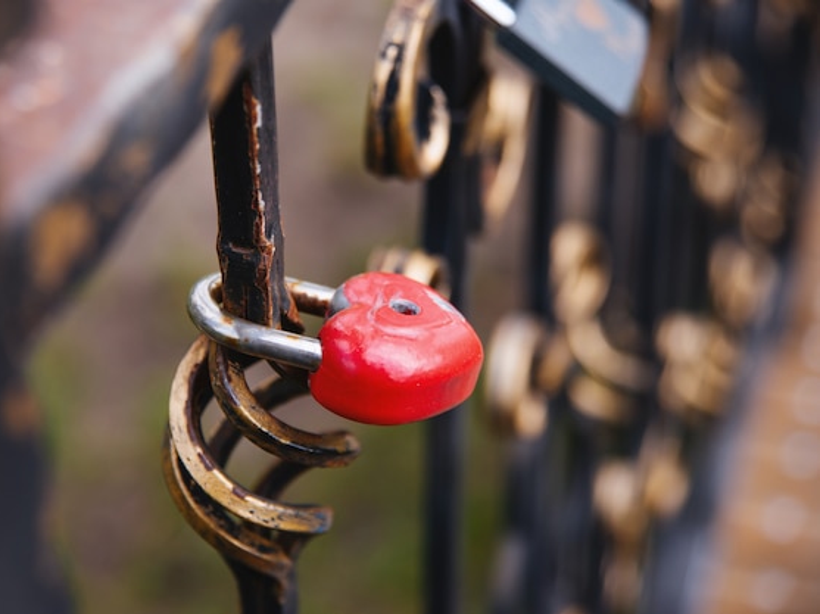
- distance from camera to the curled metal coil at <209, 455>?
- 52.0 cm
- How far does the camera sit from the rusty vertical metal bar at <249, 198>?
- 51.0 cm
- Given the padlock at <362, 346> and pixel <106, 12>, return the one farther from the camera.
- The padlock at <362, 346>
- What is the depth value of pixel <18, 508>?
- 40.4 cm
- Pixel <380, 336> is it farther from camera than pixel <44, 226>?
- Yes
